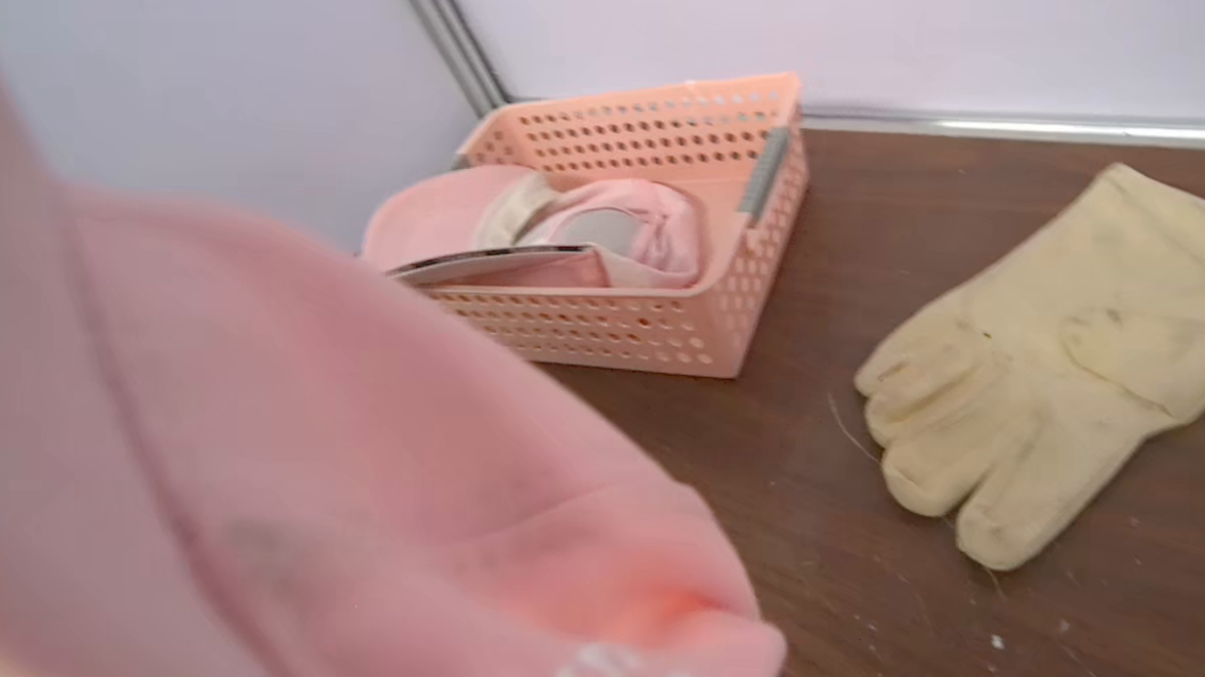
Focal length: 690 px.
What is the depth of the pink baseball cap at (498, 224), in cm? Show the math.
Actual span ≈ 24.6 cm
Endpoints: (371, 222), (700, 228)
Span in the image = √((700 - 371)² + (228 - 222)²) = 329 px
Distance = focal length · actual span / span in the image = 690 · 24.6 / 329 = 51.6 cm
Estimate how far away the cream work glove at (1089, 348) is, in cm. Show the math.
Actual span ≈ 12.4 cm
Endpoints: (1008, 253), (1160, 431)
Span in the image = √((1160 - 1008)² + (431 - 253)²) = 234 px
Distance = focal length · actual span / span in the image = 690 · 12.4 / 234 = 36.6 cm
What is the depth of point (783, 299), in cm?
46.7
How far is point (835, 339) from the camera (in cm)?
43.0
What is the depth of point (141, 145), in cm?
57.5
